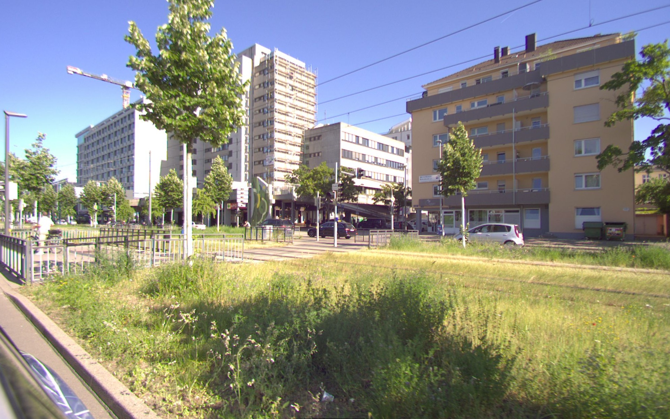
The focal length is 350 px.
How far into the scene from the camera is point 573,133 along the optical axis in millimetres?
29338

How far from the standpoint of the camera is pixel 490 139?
1323 inches

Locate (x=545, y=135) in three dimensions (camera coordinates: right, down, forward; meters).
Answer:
(18.94, -6.22, 30.60)

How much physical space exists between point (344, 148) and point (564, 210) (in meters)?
47.3

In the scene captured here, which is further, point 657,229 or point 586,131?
point 657,229

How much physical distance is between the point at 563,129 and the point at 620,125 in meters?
3.73

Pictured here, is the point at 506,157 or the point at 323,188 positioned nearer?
the point at 506,157

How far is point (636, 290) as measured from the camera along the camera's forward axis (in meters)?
7.29

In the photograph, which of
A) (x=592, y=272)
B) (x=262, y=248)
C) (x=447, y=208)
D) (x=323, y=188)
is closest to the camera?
(x=592, y=272)

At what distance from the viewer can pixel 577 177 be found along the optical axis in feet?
96.5

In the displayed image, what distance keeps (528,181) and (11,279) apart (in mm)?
36150

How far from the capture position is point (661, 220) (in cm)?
4001

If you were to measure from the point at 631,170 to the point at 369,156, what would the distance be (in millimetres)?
54643

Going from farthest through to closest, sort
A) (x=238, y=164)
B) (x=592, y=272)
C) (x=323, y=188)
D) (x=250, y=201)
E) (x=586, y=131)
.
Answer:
(x=238, y=164), (x=250, y=201), (x=323, y=188), (x=586, y=131), (x=592, y=272)

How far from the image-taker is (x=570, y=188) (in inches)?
1158

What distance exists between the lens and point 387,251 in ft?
49.5

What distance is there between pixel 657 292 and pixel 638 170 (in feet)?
66.6

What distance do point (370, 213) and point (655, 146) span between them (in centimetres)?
4583

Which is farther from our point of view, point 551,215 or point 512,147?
point 512,147

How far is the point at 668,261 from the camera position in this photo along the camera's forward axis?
10457 millimetres

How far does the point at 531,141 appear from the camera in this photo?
32258 millimetres

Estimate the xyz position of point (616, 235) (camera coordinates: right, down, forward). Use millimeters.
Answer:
(21554, 1984, 26196)

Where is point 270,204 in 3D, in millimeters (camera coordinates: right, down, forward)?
(-9043, -592, 53511)
